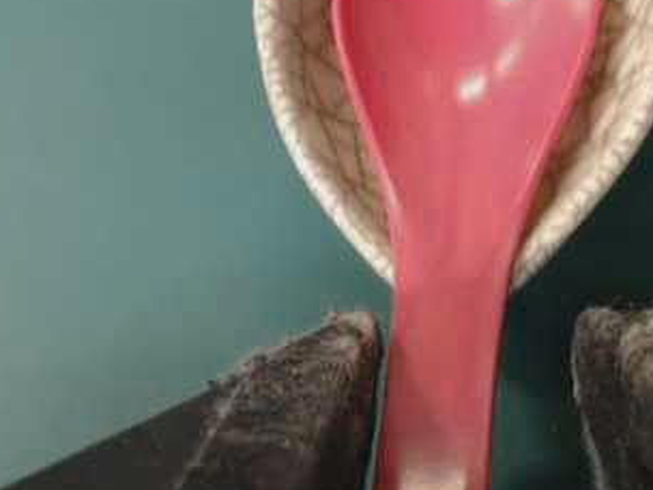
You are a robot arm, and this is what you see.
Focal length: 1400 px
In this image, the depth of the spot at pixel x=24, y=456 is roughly 204 mm.
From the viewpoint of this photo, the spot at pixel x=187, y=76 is 230 mm away.
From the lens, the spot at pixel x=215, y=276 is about 213 mm away.
